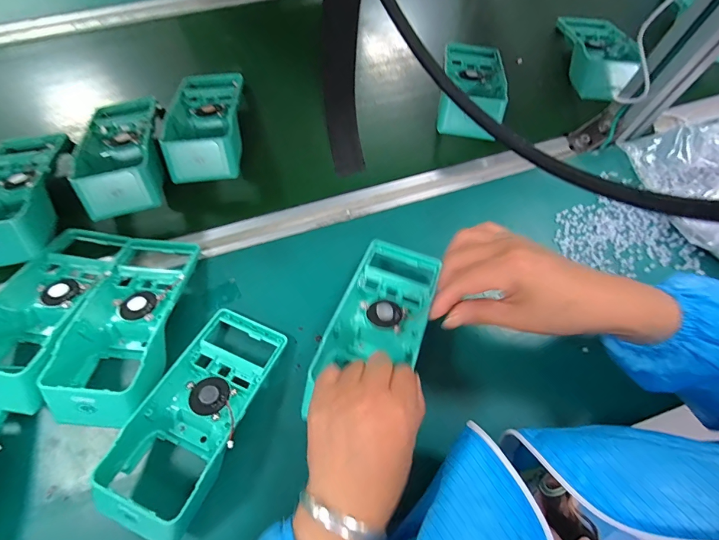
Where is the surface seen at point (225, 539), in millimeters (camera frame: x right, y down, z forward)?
(-113, 226, 312)

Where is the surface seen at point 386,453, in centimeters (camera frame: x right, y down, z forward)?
(1.8, 11.8, 23.6)

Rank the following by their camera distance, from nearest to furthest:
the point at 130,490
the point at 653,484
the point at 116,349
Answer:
the point at 653,484
the point at 130,490
the point at 116,349

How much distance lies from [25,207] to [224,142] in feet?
0.699

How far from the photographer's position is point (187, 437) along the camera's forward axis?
0.339 m

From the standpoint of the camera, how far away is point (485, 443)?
9.84 inches

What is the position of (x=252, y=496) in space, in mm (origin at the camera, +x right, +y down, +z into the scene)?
(-94, 199, 325)

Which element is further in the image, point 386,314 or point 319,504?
point 386,314

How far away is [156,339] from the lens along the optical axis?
34.2cm

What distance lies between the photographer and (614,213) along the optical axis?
0.438m

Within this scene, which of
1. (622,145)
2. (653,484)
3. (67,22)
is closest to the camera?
(653,484)

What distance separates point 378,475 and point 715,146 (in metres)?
0.520

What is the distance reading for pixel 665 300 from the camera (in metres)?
0.265

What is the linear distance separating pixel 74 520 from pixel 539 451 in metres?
0.395

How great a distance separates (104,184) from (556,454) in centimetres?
48.7

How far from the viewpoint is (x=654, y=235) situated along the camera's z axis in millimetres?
427

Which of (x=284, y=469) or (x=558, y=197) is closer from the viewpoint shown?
(x=284, y=469)

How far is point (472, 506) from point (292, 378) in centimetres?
20.0

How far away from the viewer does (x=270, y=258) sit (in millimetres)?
422

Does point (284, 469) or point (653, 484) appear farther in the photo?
point (284, 469)

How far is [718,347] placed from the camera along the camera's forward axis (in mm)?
246

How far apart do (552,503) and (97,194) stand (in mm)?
499

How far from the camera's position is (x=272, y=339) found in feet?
1.221
